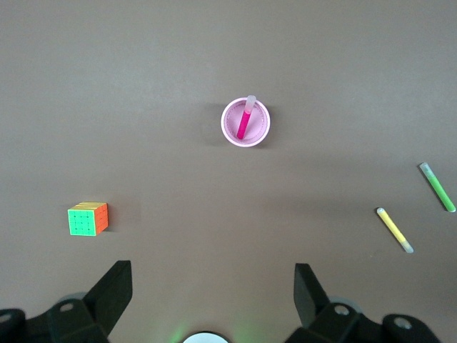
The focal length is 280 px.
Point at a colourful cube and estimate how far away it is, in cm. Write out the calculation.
Pixel: (88, 218)
Edges: (88, 201), (88, 235)
Span in the image = 235 − 201 = 34 px
Real span ≈ 7.8 cm
Distance from the camera = focal length × real span ÷ span in the image = 280 × 7.8 ÷ 34 = 64.2 cm
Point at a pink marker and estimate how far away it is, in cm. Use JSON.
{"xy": [251, 99], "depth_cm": 49.2}
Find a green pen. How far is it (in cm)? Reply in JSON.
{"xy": [427, 171], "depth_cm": 59.7}
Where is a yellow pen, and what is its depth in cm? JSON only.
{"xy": [383, 214], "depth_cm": 62.0}
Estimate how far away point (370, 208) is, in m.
0.626
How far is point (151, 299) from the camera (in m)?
0.700
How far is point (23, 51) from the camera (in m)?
0.592
